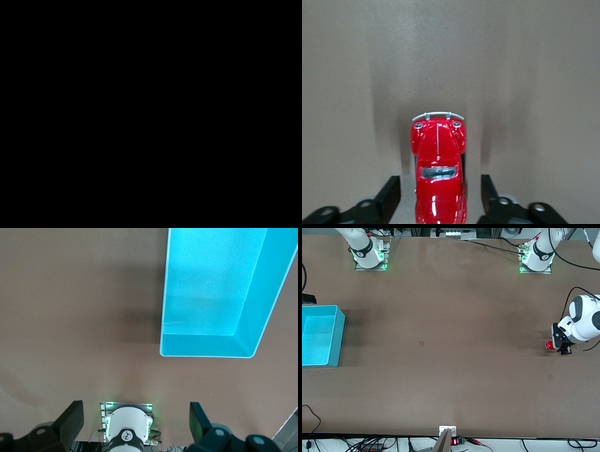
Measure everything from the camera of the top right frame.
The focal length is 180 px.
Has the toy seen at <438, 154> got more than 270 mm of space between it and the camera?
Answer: no
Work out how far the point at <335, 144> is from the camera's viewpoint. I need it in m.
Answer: It's roughly 0.157 m from the lens.
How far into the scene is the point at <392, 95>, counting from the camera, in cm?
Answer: About 15.4 cm from the camera.
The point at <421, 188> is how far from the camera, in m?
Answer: It's about 0.133 m away.
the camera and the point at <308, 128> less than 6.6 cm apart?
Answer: no
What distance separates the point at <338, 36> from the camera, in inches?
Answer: Close to 5.7 in.
